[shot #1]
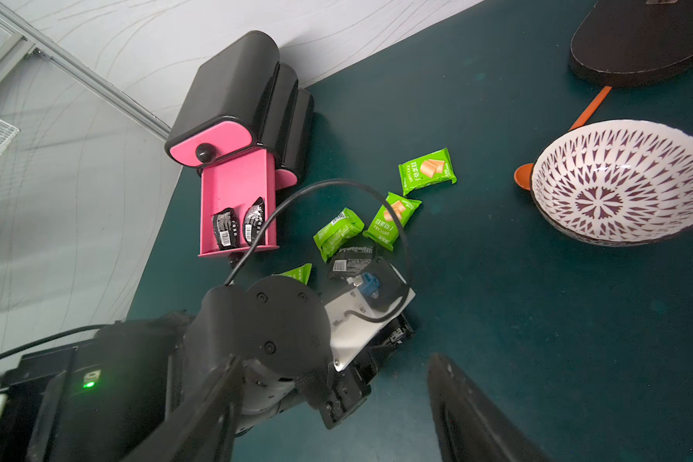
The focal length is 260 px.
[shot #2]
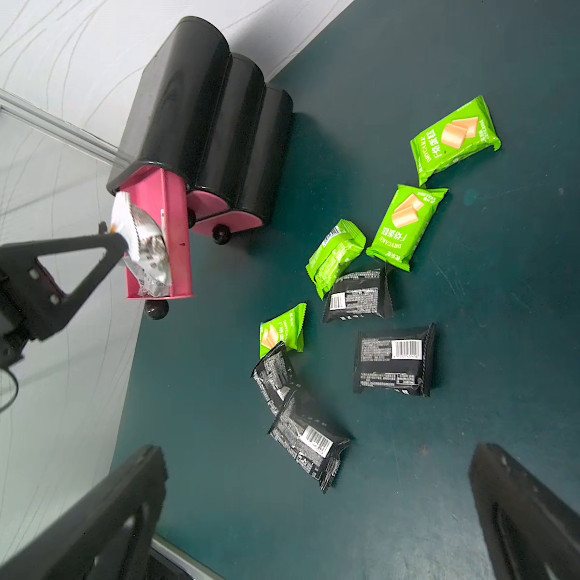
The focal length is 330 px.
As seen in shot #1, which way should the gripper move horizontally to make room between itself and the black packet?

Right.

